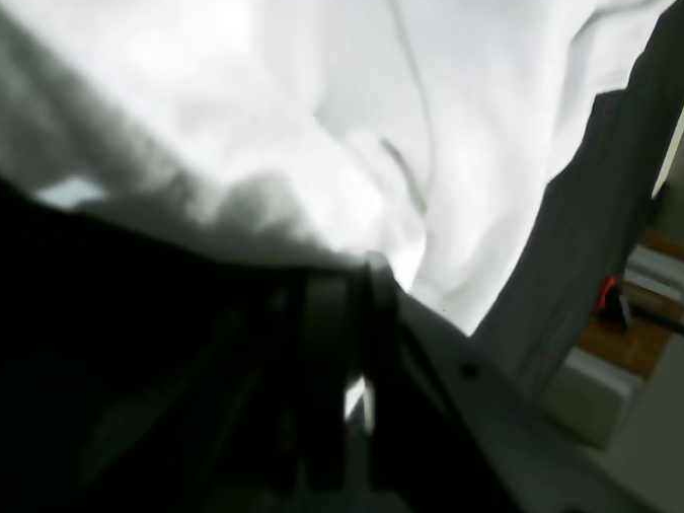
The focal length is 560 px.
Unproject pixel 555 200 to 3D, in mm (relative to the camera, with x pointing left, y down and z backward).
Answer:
(-125, -33, -326)

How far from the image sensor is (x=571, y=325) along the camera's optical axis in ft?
1.954

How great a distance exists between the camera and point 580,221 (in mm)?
415

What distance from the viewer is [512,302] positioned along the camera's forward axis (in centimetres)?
35.9

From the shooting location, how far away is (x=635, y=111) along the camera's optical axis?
0.401 metres

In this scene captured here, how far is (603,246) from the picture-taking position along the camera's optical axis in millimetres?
559

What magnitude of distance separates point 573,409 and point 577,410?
20mm

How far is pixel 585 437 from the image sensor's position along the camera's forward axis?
1929mm

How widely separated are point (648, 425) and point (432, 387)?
214.6 centimetres

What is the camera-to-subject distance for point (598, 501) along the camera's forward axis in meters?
0.057

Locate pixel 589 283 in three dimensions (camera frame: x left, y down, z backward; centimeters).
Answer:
(-26.1, 2.9, -58.2)

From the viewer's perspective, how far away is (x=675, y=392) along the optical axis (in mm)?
1910

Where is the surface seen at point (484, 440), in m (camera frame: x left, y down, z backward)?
(-0.017, 0.022, -0.065)

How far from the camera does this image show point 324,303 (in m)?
0.096
